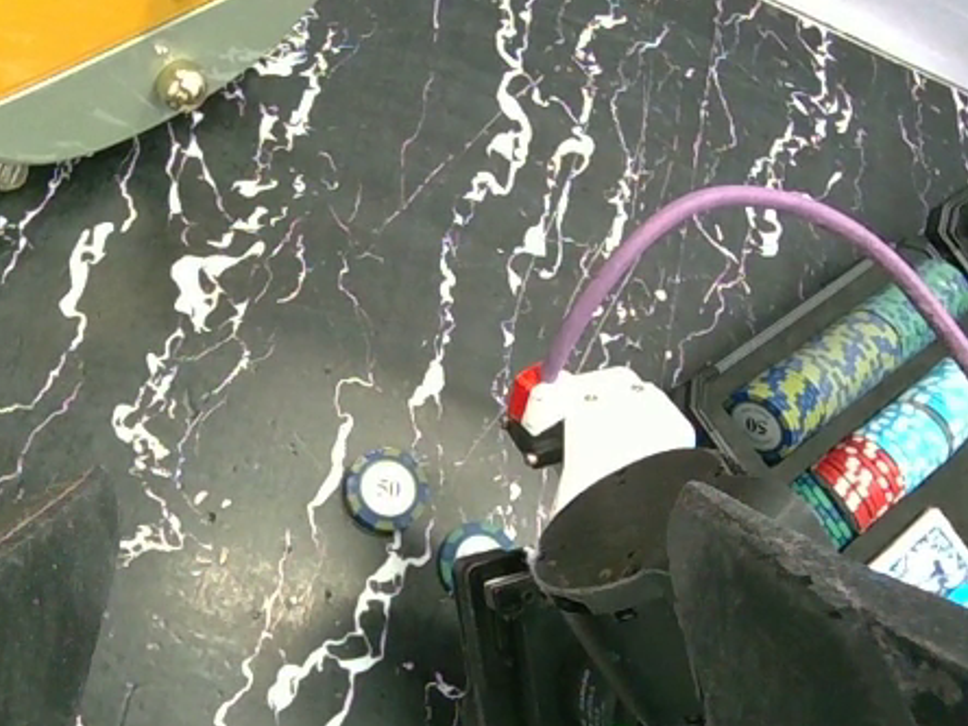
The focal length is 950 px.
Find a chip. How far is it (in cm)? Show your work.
Position in the image: (382, 487)
Endpoints: (366, 453), (404, 529)
Span in pixels = √((404 - 366)² + (529 - 453)²) = 85 px
Physical span ≈ 4.0 cm
Depth = focal length × physical span / span in pixels = 950 × 4.0 / 85 = 44.7 cm
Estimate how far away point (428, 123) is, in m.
0.530
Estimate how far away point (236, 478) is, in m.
0.436
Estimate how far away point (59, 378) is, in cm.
42.8
